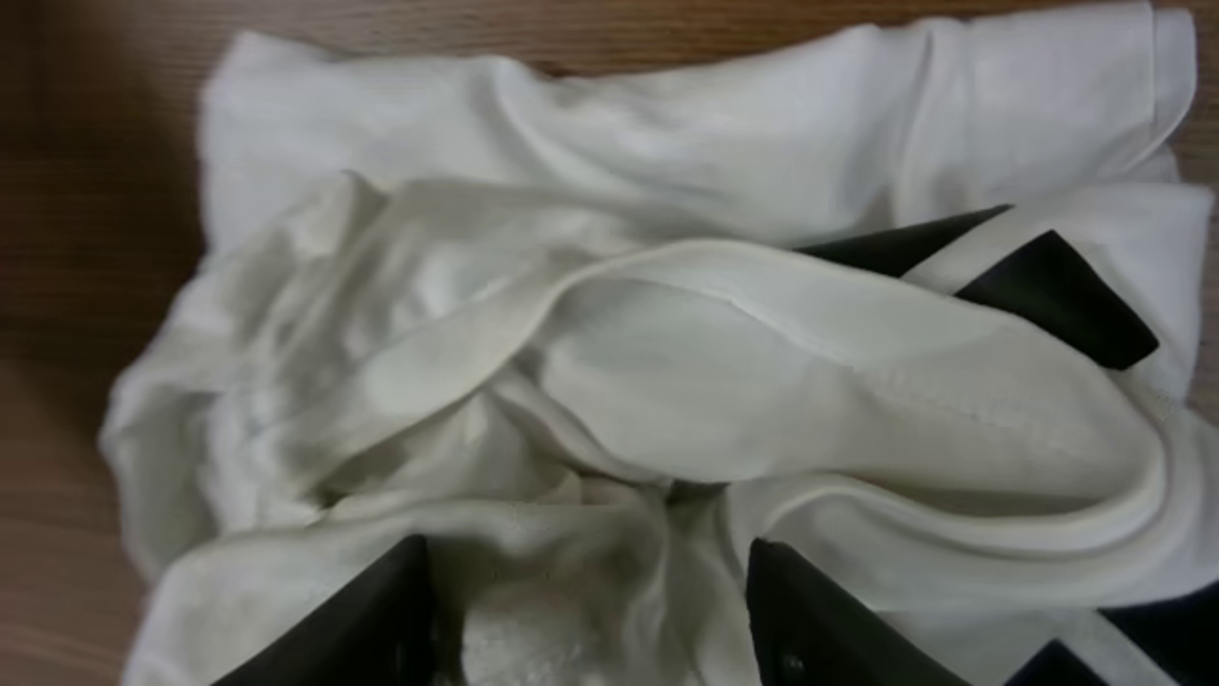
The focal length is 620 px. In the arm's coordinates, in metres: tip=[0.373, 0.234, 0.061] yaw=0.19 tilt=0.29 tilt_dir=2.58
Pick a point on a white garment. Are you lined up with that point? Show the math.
White garment: at (501, 330)
Spot straight below the gripper: (609, 550)
Gap right in the image ≈ -0.020 m
Gap up in the image ≈ 0.033 m
Image right, in the arm's axes = (cos(yaw), sin(yaw)) = (cos(0.19), sin(0.19)) = (0.982, 0.189)
Image up, in the arm's axes = (-sin(yaw), cos(yaw)) = (-0.189, 0.982)
Move = gap right × image right + gap up × image up = -0.020 × (0.982, 0.189) + 0.033 × (-0.189, 0.982) = (-0.026, 0.029) m
New position = tip + move = (0.373, 0.234) + (-0.026, 0.029) = (0.347, 0.263) m
Distance to move = √((-0.026)² + 0.029²) = 0.039 m
Lined up (within 0.02 m)? 0.039 ≥ 0.02, so no
